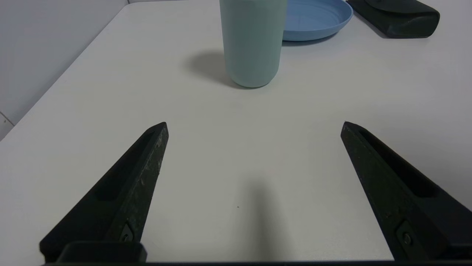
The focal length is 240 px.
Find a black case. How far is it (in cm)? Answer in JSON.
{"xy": [403, 19], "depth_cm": 36.2}
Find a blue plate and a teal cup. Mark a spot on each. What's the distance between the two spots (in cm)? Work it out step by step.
Blue plate: at (317, 17), depth ≈ 43.2 cm
Teal cup: at (253, 17), depth ≈ 22.7 cm
Difference in the image plane ≈ 16.8 cm
Depth difference = 43.2 - 22.7 = 20.5 cm
Distance = √(difference in the image plane² + depth difference²) = √(16.8² + 20.5²) = 26.5 cm
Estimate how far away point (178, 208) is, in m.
0.188
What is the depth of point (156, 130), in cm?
11.3
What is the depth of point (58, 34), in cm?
34.6
